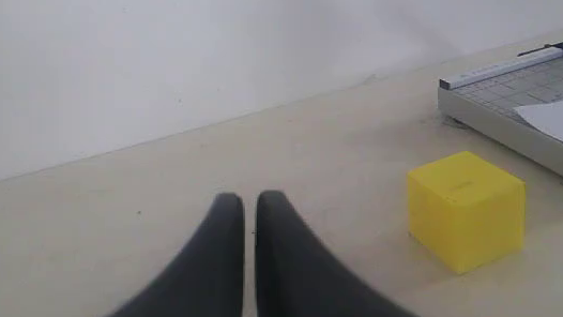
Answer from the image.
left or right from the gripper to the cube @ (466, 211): right
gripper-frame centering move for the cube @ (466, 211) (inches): right by 6.4; down by 5.1
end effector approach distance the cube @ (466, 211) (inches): 8.6
